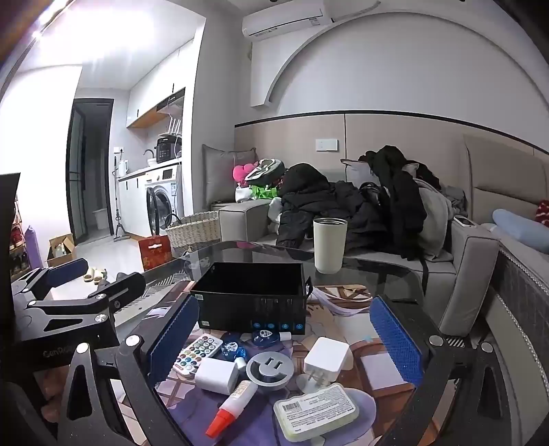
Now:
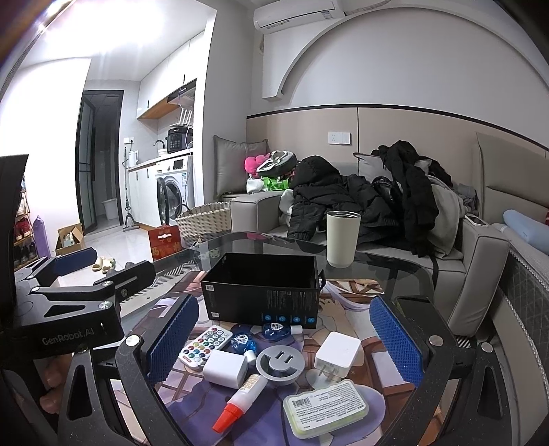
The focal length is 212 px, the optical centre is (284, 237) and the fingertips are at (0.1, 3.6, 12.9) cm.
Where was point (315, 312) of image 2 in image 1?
[303, 318]
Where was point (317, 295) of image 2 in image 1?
[304, 302]
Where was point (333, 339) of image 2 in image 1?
[322, 345]
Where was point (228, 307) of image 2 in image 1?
[218, 316]
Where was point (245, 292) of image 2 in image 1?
[233, 300]
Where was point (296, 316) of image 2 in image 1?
[284, 323]
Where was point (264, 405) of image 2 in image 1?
[256, 410]
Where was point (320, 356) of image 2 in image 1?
[309, 361]
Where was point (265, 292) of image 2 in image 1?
[253, 300]
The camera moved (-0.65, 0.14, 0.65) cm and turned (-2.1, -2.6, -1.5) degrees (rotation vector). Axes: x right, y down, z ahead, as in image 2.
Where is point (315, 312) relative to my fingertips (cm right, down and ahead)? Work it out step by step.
Match in image 1: (303, 318)
Lens distortion: small
Without the rotation = (303, 318) rotated by (2.1, 2.6, 1.5) degrees = (310, 310)
Parallax in x = 310 - 315 = -5 px, too small to triangulate
Estimated depth ≈ 28.5 cm
Right of the camera ≈ 4.5 cm
Down from the camera ≈ 10.6 cm
From the fingertips = (right, down, depth) - fingertips = (4.5, 10.6, 28.5) - (0.1, 3.6, 12.9) = (4.4, 7.0, 15.6) cm
Is that point where the fingertips would close? no
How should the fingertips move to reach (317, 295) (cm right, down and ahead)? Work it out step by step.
Match in image 1: (304, 302)
Lens distortion: small
Without the rotation = (304, 302) rotated by (2.1, 2.6, 1.5) degrees = (312, 295)
Parallax in x = 312 - 317 = -5 px, too small to triangulate
Estimated depth ≈ 27.6 cm
Right of the camera ≈ 4.5 cm
Down from the camera ≈ 7.8 cm
From the fingertips = (right, down, depth) - fingertips = (4.5, 7.8, 27.6) - (0.1, 3.6, 12.9) = (4.4, 4.2, 14.7) cm
Is that point where the fingertips would close? no
